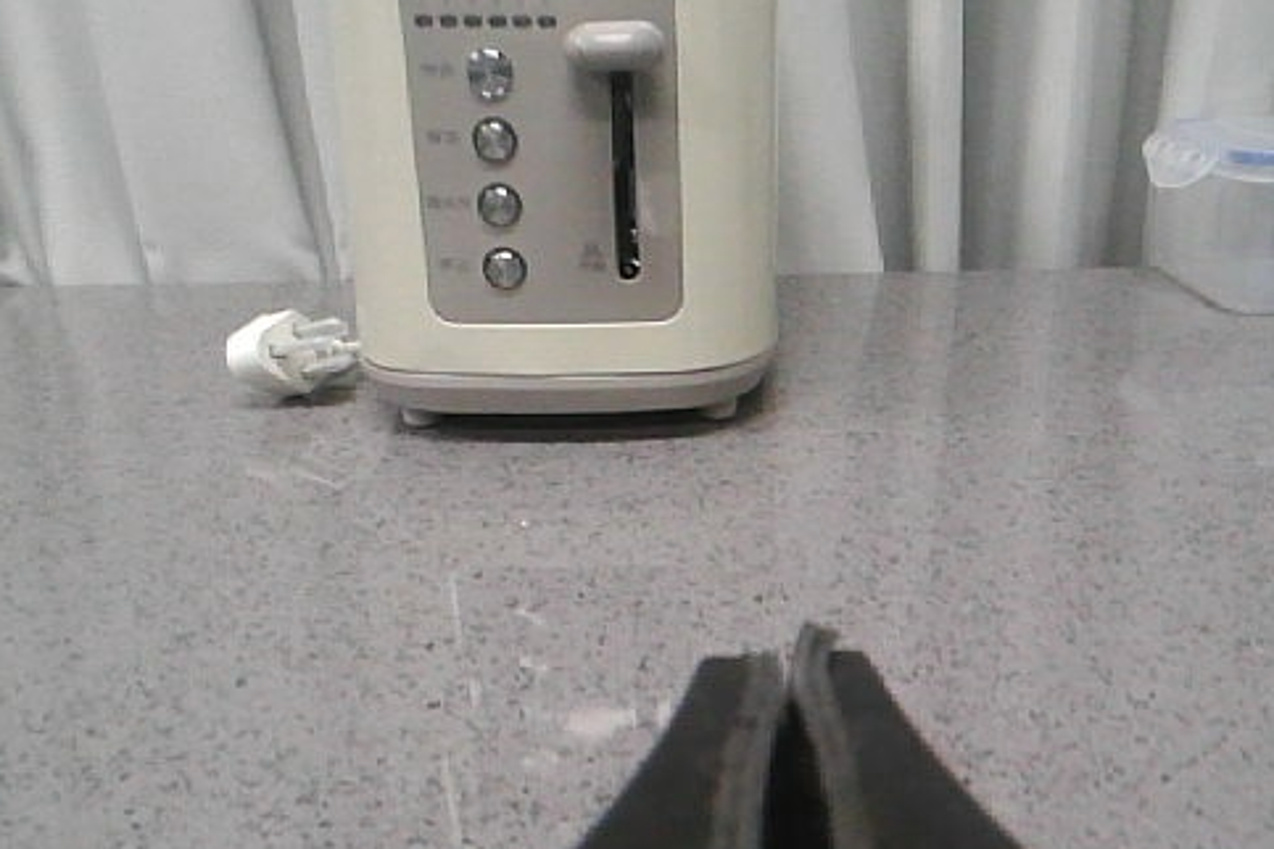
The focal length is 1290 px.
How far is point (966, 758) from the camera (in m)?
0.275
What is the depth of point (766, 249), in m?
0.455
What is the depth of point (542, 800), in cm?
26.2
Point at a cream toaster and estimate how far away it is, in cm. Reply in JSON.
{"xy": [552, 38], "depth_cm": 39.8}
